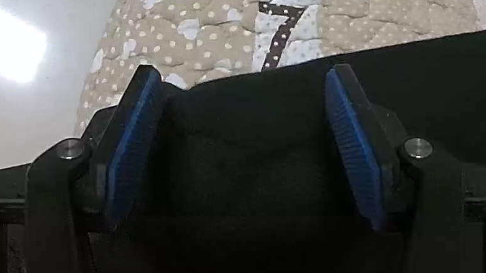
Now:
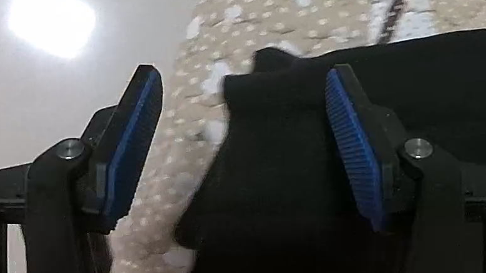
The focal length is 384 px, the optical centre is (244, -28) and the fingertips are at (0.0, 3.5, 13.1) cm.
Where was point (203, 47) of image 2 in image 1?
[104, 80]
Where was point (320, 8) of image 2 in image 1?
[205, 41]
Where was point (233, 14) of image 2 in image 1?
[129, 47]
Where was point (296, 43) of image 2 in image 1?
[183, 76]
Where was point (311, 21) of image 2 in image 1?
[196, 54]
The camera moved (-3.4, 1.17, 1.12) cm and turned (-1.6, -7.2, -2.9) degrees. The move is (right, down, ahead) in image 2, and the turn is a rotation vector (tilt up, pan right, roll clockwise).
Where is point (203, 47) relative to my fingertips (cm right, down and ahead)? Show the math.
In image 1: (104, 80)
Lens distortion: too large to triangulate
Estimated depth ~ 19.9 cm
Right of the camera = (x - centre x) * depth / focal length = (203 - 244) * 19.9 / 384 = -2.1 cm
Down from the camera = (y - centre y) * depth / focal length = (47 - (-28)) * 19.9 / 384 = 3.9 cm
From the fingertips = (right, down, depth) - fingertips = (-2.1, 3.9, 19.9) - (0.0, 3.5, 13.1) = (-2.1, 0.4, 6.8) cm
Between the fingers? no
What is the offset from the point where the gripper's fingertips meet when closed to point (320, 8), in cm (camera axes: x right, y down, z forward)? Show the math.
In image 1: (205, 41)
Lens distortion: small
Without the rotation = (205, 41) rotated by (1.6, 7.2, 2.9) degrees = (250, 29)
Shift in x = 250 - 320 = -70 px
Pixels from centre = 250 - 244 = 6 px
Depth = (focal length * move right - pixels from centre * move ahead) / shift = (384 * (-3.4) - 6 * 1.12) / (-70) = (-1305.6 - 6.72) / (-70) = -1312.32 / (-70) = 18.7 cm
Right of the camera = (x - centre x) * depth / focal length = (320 - 244) * 18.7 / 384 = 3.7 cm
Down from the camera = (y - centre y) * depth / focal length = (8 - (-28)) * 18.7 / 384 = 1.8 cm
From the fingertips = (right, down, depth) - fingertips = (3.7, 1.8, 18.7) - (0.0, 3.5, 13.1) = (3.7, -1.7, 5.6) cm
Between the fingers? no
